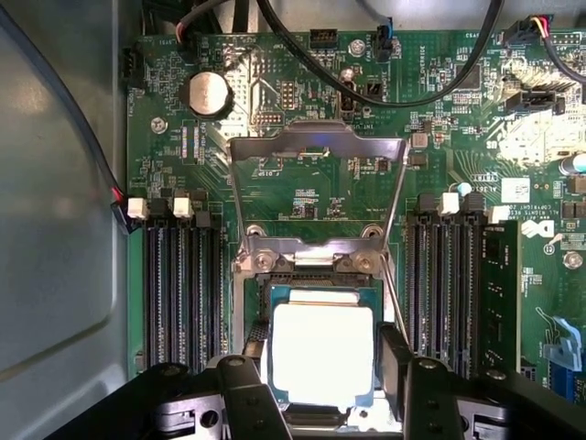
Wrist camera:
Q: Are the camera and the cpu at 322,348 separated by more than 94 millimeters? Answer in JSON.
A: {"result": true}
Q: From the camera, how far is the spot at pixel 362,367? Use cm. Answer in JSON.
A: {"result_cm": 13.8}
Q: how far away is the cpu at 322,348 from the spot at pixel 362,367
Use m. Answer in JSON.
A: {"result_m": 0.016}
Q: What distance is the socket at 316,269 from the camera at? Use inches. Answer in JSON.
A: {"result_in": 6.5}
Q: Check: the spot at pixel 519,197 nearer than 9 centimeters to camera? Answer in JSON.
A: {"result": false}
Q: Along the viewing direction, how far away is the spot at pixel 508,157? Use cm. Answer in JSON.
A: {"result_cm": 16.7}
